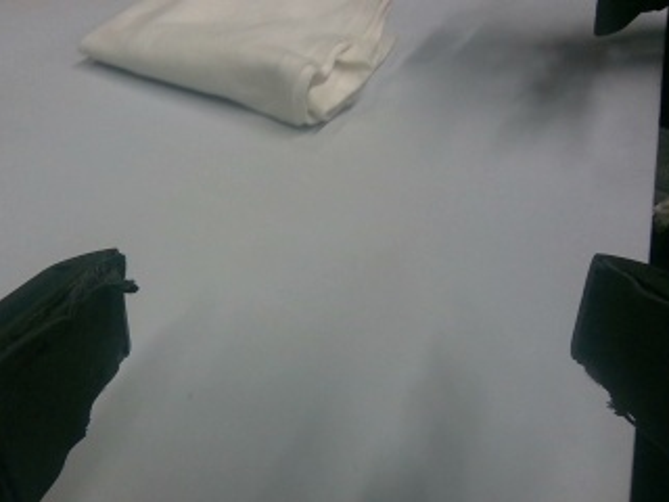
| more distant of the spot at pixel (x=540, y=239) / the cloth near (x=245, y=49) | The cloth near (x=245, y=49) |
| direct distance the cloth near (x=245, y=49)–the spot at pixel (x=419, y=291) | 17 cm |
| camera-to-spot at pixel (x=254, y=281) distance | 18 cm |
| nearer item, the spot at pixel (x=11, y=124) vs the spot at pixel (x=414, y=291) | The spot at pixel (x=414, y=291) |
| the spot at pixel (x=544, y=218) observed depth | 22 cm |
| the spot at pixel (x=348, y=312) z distance from camera | 18 cm |
| the spot at pixel (x=419, y=291) distance from viewpoint | 18 cm |
